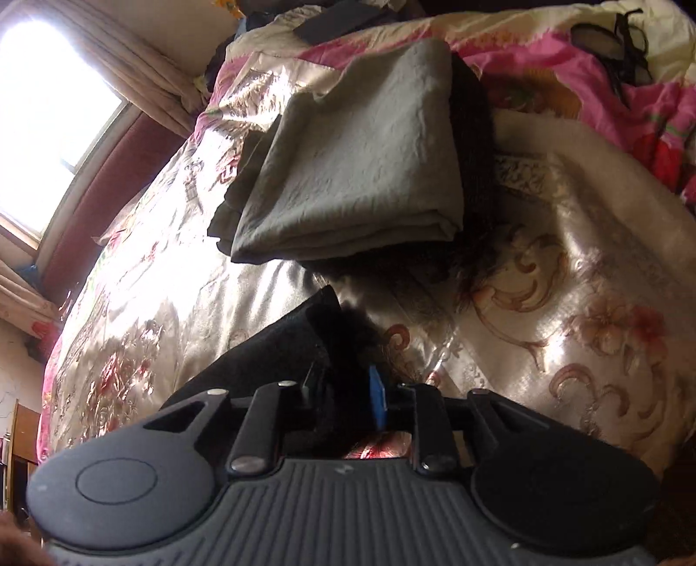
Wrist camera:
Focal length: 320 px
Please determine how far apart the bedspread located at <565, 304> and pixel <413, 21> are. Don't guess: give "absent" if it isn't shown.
457 millimetres
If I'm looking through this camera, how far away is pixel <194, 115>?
1777 millimetres
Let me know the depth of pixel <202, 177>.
658 millimetres
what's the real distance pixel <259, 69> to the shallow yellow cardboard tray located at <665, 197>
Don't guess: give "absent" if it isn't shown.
absent
